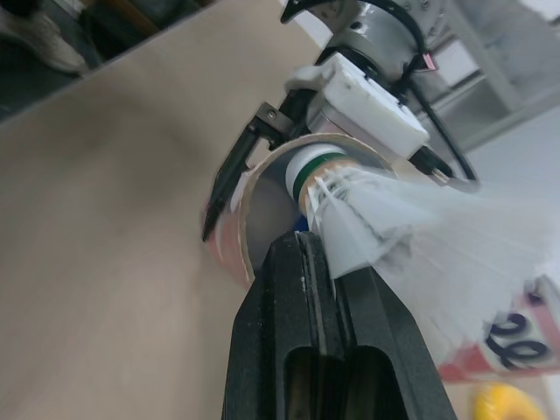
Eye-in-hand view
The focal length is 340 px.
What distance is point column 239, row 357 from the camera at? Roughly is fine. 6 cm
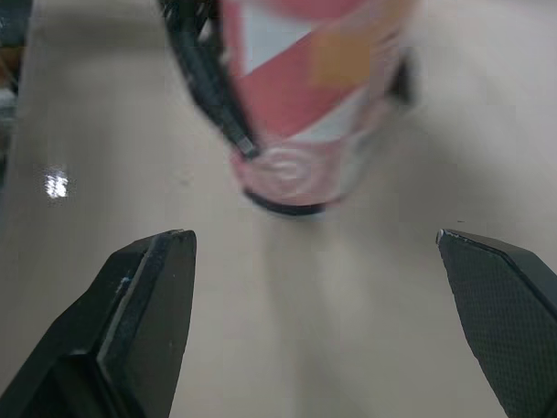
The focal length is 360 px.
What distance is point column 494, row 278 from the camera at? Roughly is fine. 8 cm
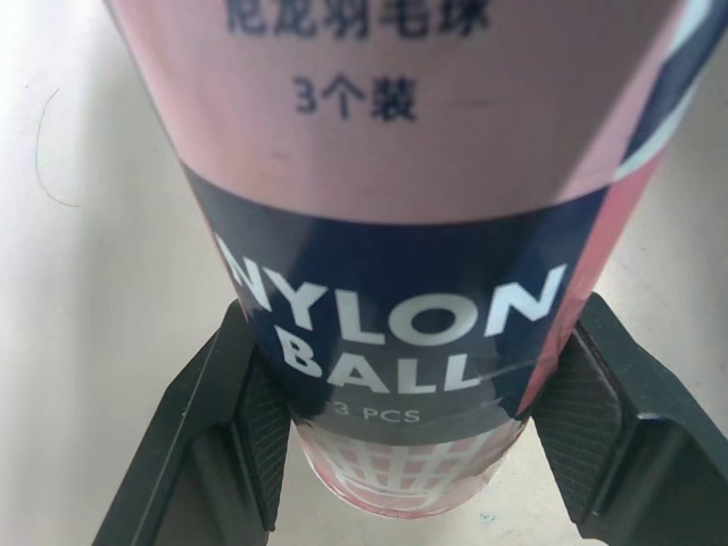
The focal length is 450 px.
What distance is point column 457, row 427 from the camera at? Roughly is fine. 6 cm
